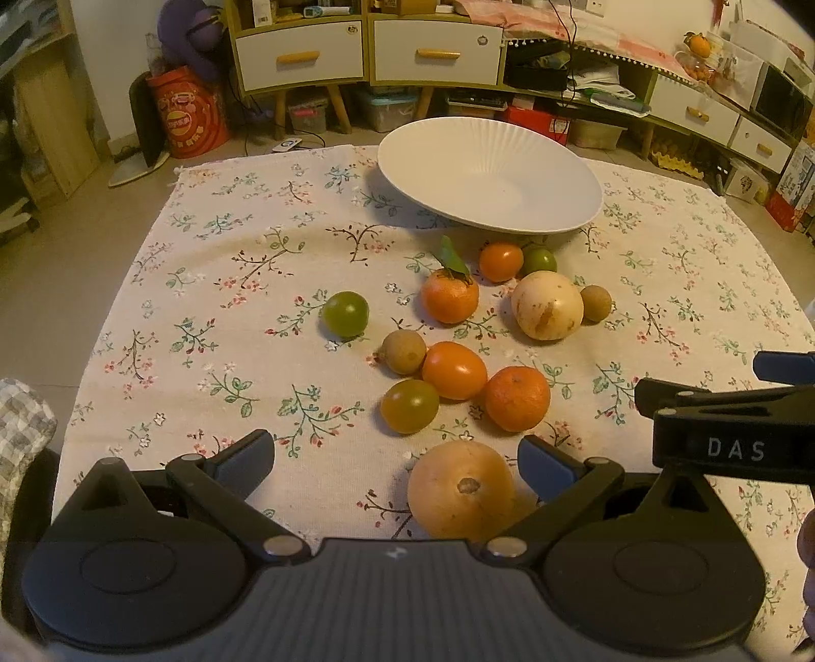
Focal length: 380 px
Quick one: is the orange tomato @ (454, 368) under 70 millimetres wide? Yes
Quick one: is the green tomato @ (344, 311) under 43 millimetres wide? Yes
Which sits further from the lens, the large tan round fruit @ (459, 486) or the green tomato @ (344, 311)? The green tomato
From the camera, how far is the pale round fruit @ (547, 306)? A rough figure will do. Approximately 225 millimetres
